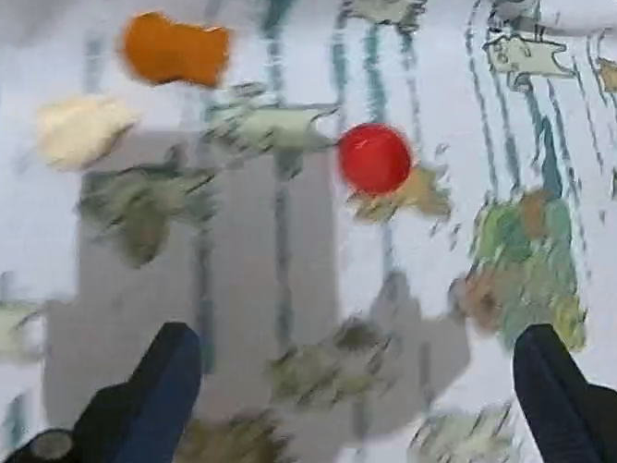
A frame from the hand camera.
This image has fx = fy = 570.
Which side of the orange scrap at (164, 51) is the red bottle cap at (374, 159) on in the image, left or right? Return JSON. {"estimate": "right"}
Say whether the red bottle cap at (374, 159) appears up or down from the orange scrap at (164, 51) in the image. Return JSON. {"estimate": "down"}
Would a finger opening of 1.2 centimeters be too small for the red bottle cap at (374, 159)? Return JSON. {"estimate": true}
